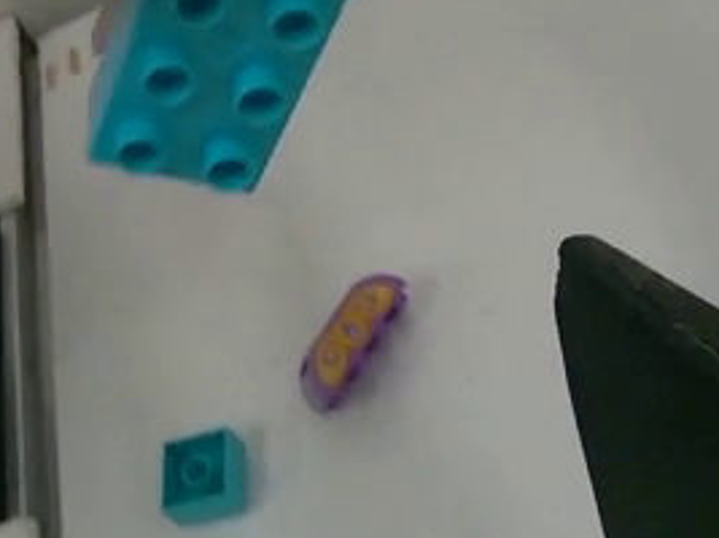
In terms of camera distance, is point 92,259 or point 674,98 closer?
point 674,98

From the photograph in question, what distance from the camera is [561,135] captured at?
51.0cm

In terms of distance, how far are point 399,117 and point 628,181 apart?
5.03 inches

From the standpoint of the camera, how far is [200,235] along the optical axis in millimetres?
560

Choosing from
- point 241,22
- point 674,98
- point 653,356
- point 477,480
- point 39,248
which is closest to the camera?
point 653,356

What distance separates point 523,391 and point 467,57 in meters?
0.196

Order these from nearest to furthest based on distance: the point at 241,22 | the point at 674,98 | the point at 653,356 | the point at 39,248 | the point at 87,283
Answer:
the point at 653,356 → the point at 241,22 → the point at 674,98 → the point at 87,283 → the point at 39,248

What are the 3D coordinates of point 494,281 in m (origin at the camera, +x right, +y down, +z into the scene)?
(0.059, 0.004, 0.482)

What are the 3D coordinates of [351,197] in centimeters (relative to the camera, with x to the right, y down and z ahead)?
(-0.4, -3.7, 53.7)

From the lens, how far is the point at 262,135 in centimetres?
17.9

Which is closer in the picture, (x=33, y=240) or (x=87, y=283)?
(x=87, y=283)

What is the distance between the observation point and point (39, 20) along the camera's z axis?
742 mm

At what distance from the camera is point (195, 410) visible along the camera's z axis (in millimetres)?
502

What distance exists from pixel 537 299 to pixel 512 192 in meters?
0.060

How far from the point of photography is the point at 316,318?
50.4cm

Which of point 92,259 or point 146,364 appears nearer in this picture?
point 146,364

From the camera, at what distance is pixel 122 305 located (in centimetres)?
55.3

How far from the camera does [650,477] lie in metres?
0.116

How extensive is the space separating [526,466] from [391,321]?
0.303 feet

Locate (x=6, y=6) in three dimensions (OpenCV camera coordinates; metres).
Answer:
(-0.254, -0.188, 0.734)

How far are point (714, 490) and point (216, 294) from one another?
1.470 ft

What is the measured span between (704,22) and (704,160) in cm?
8.4

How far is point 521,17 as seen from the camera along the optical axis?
56.1 cm
